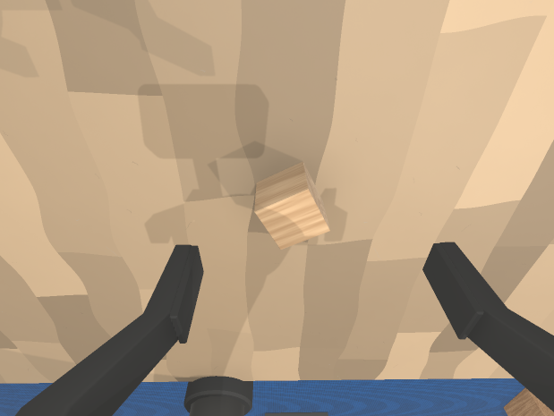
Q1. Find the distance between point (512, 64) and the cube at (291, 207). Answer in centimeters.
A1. 15.3 centimeters

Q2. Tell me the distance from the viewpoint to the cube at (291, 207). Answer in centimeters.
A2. 18.4 centimeters

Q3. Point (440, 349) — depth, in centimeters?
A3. 35.4 centimeters

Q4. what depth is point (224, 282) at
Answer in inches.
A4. 10.9 inches

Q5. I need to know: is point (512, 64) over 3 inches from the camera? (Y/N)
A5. Y

